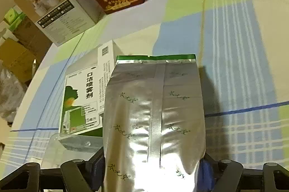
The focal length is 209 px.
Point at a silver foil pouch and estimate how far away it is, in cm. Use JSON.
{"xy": [154, 129], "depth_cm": 12.5}
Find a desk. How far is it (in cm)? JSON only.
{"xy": [277, 76], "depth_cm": 17.2}
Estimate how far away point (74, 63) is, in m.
0.319
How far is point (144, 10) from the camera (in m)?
0.369
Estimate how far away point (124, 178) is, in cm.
11.1
